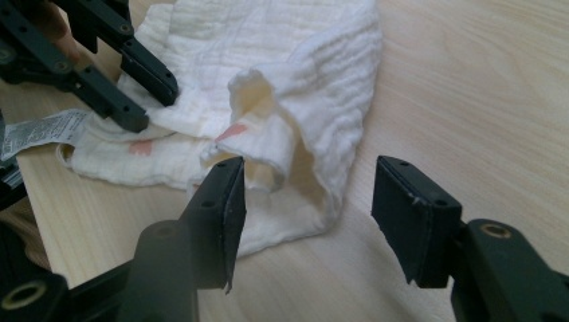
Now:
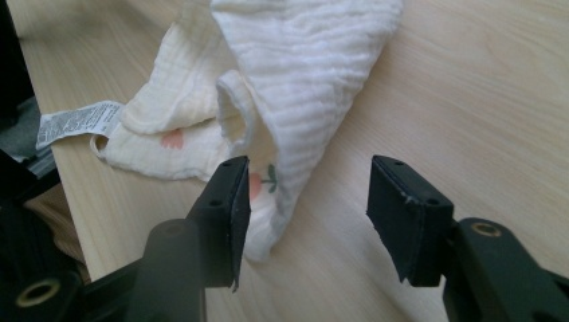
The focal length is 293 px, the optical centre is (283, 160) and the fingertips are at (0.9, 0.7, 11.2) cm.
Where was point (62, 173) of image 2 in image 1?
[27, 183]
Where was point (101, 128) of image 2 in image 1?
[67, 136]
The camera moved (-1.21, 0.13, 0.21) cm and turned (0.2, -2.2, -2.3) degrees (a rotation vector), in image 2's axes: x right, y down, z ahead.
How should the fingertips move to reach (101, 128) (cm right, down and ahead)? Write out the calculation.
Same point in image 1: (67, 136)
Lens distortion: small
Without the rotation = (67, 136) rotated by (-0.2, 2.2, 2.3) degrees = (85, 129)
Parallax in x = 85 − 101 = -16 px
Pixels from centre = 85 − 283 = -198 px
Depth = (focal length × move right − pixels from centre × move ahead) ÷ parallax = (293 × (-1.21) − (-198) × 0.21) ÷ (-16) = (-354.53 − (-41.58)) ÷ (-16) = -312.95 ÷ (-16) = 19.6 cm
Right of the camera = (x − centre x) × depth ÷ focal length = (101 − 283) × 19.6 ÷ 293 = -12.2 cm
Down from the camera = (y − centre y) × depth ÷ focal length = (128 − 160) × 19.6 ÷ 293 = -2.1 cm
Offset = (right, down, depth) − fingertips = (-12.2, -2.1, 19.6) − (0.9, 0.7, 11.2) = (-13.1, -2.8, 8.4) cm
Between the fingers? no
